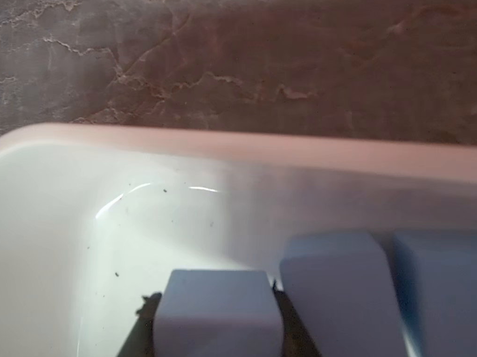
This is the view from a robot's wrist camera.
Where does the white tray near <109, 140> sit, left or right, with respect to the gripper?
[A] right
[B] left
B
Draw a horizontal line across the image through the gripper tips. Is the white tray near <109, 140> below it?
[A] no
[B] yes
A
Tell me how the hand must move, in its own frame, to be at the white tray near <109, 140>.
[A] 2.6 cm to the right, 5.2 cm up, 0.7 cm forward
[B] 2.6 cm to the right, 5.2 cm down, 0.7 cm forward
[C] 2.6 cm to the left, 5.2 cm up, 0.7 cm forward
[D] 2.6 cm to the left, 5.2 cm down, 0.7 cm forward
C
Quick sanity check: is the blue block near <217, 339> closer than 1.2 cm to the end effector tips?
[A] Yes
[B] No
B
